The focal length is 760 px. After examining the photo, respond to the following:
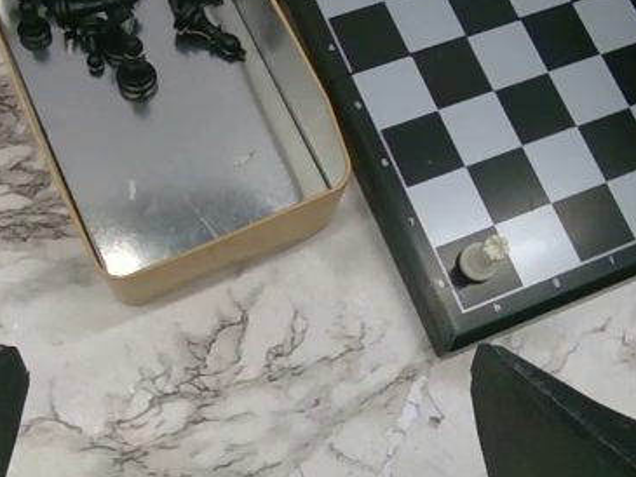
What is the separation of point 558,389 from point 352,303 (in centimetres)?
24.0

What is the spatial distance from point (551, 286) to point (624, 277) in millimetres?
39

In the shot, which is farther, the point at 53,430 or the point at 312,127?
the point at 312,127

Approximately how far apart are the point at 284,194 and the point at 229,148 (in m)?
0.035

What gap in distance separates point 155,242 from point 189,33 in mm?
109

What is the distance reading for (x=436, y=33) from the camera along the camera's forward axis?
387mm

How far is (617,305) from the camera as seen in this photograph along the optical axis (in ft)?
1.232

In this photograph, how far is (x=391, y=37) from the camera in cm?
38.3

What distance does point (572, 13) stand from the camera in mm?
402

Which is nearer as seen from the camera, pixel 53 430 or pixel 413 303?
pixel 53 430

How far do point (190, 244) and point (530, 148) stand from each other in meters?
0.171

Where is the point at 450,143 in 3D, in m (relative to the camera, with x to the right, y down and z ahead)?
(0.063, -0.045, 0.370)

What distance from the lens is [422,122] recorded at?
1.219 feet

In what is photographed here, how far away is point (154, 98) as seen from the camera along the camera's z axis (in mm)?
370

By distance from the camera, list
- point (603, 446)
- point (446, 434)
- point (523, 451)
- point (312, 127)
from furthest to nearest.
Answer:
1. point (312, 127)
2. point (446, 434)
3. point (523, 451)
4. point (603, 446)

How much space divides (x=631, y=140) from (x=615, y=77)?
0.035m

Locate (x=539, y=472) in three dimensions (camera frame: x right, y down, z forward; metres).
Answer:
(0.033, 0.035, 0.112)

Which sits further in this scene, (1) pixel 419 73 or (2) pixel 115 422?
(1) pixel 419 73

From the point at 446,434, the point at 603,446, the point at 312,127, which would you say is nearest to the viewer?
the point at 603,446

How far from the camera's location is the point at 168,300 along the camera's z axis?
13.56 inches

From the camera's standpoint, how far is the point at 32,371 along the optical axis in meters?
0.327

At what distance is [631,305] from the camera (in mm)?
376

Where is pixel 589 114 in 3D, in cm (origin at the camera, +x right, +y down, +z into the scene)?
(13.5, -6.2, 38.5)
